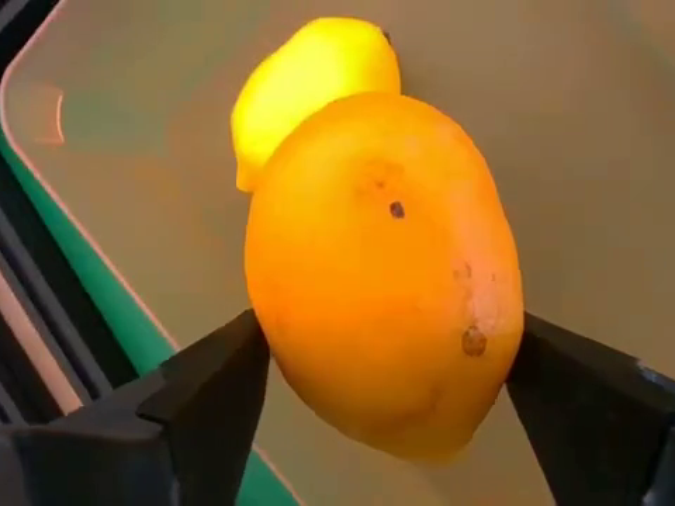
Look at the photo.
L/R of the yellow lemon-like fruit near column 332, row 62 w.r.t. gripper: left
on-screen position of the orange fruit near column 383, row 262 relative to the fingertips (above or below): above
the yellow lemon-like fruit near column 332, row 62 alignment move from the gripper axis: 1.3 cm to the left; 6.4 cm up
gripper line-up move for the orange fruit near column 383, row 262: 0.3 cm to the left; 2.8 cm up
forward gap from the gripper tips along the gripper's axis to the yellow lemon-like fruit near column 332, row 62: 5.3 cm
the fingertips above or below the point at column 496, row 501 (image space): above
